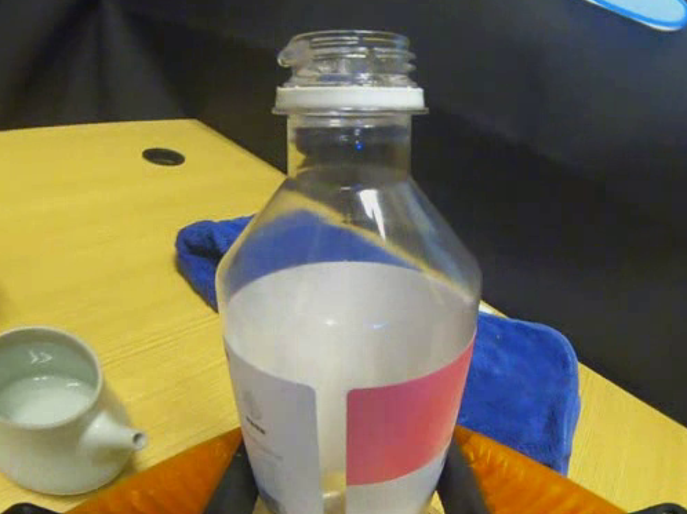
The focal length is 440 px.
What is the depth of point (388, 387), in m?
0.075
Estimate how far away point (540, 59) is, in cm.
33.2
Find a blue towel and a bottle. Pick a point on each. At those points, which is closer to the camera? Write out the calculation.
Blue towel: at (522, 389), depth ~ 24.0 cm
Bottle: at (349, 274), depth ~ 7.5 cm
Comparison: 7.5 < 24.0
Closer: bottle
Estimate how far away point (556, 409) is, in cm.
21.6
